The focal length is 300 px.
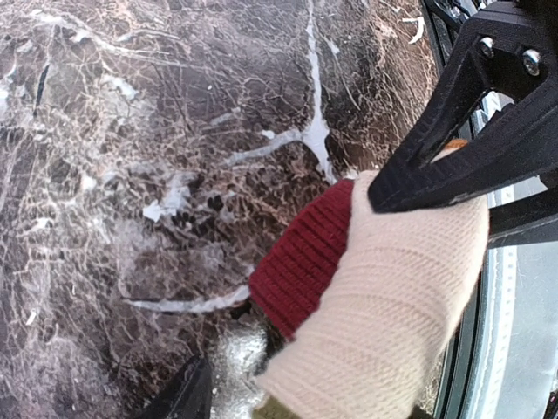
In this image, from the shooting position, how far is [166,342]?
92 mm

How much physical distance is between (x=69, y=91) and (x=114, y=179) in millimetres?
39

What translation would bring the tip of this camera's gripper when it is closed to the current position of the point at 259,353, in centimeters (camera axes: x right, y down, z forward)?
(-0.7, 0.3, 1.6)

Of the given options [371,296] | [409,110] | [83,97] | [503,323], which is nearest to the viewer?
[371,296]

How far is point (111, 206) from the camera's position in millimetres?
90

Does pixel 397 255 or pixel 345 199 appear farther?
pixel 345 199

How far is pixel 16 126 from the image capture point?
0.247ft

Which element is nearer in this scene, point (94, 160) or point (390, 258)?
point (390, 258)

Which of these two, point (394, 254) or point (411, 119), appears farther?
point (411, 119)

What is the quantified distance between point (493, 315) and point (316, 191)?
7.73 inches

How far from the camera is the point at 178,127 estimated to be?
10.3cm

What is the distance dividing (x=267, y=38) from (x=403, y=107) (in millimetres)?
91

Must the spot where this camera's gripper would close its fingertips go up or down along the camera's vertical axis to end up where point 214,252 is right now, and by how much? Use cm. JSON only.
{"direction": "up", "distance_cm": 3.7}

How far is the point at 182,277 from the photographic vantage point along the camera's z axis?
3.84 inches

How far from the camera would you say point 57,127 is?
83 mm

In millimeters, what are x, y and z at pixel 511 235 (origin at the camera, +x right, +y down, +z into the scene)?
(70, 7, 68)

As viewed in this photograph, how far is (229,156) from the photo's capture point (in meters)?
0.11

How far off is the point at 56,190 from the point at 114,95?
40 mm

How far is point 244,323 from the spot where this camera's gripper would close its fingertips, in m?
0.02

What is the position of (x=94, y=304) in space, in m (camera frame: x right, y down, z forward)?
(-0.058, 0.030, 0.083)

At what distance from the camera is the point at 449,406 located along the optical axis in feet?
0.52

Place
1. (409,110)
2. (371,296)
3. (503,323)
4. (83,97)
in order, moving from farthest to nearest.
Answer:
(503,323)
(409,110)
(83,97)
(371,296)

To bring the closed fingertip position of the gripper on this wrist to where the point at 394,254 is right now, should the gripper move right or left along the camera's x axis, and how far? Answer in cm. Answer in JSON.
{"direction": "right", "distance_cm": 2.6}

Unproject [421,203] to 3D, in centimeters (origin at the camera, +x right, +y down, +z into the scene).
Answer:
(3.9, -0.2, 7.1)

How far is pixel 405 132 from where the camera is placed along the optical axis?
15.9cm

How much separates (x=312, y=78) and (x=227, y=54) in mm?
43
